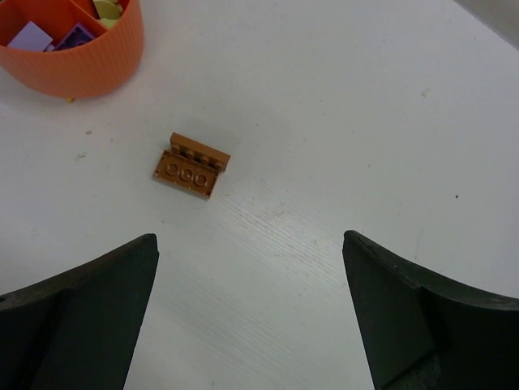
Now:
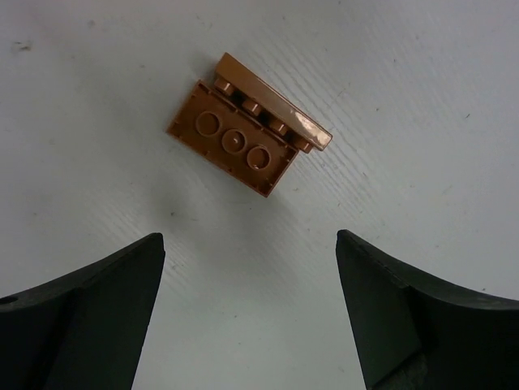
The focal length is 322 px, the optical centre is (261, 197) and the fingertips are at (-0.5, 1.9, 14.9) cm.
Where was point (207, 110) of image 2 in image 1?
[170, 162]
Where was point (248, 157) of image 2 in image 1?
[196, 180]
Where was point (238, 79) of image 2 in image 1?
[180, 141]
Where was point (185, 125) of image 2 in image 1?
[161, 171]
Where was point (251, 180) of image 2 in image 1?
[200, 190]
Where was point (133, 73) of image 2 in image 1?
[132, 156]
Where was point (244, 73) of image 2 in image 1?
[182, 138]
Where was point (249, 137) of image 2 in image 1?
[194, 170]
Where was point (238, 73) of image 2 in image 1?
[179, 139]
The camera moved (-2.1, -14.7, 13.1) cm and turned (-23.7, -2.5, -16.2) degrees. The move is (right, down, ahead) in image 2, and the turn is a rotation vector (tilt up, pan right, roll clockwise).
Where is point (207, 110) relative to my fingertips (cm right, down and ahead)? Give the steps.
In image 1: (170, 162)
Lens distortion: small
Without the rotation = (170, 162) rotated by (23.7, 2.5, 16.2) degrees = (208, -13)
Shift in y = -13 - 110 = -123 px
Pixels from centre = -13 - 197 = -210 px
Depth = (focal length · move down - pixels from centre · move ahead) / shift = (322 · (-14.7) - (-210) · 13.1) / (-123) = (-4733.4 - (-2751)) / (-123) = -1982.4 / (-123) = 16.1 cm
Right of the camera = (x - centre x) · depth / focal length = (207 - 261) · 16.1 / 322 = -2.7 cm
Down from the camera = (y - centre y) · depth / focal length = (110 - 197) · 16.1 / 322 = -4.4 cm
From the fingertips = (right, down, depth) - fingertips = (-2.7, -4.4, 16.1) - (-0.5, 1.9, 14.9) = (-2.2, -6.3, 1.2) cm
Between the fingers? no
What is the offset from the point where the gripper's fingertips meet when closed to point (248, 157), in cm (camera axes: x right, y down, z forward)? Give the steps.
In image 1: (196, 180)
Lens distortion: small
Without the rotation = (196, 180) rotated by (23.7, 2.5, 16.2) degrees = (232, 19)
Shift in y = 19 - 157 = -138 px
Pixels from centre = 19 - 197 = -178 px
Depth = (focal length · move down - pixels from centre · move ahead) / shift = (322 · (-14.7) - (-178) · 13.1) / (-138) = (-4733.4 - (-2331.8)) / (-138) = -2401.6 / (-138) = 17.4 cm
Right of the camera = (x - centre x) · depth / focal length = (248 - 261) · 17.4 / 322 = -0.7 cm
Down from the camera = (y - centre y) · depth / focal length = (157 - 197) · 17.4 / 322 = -2.2 cm
From the fingertips = (right, down, depth) - fingertips = (-0.7, -2.2, 17.4) - (-0.5, 1.9, 14.9) = (-0.2, -4.1, 2.5) cm
Between the fingers? no
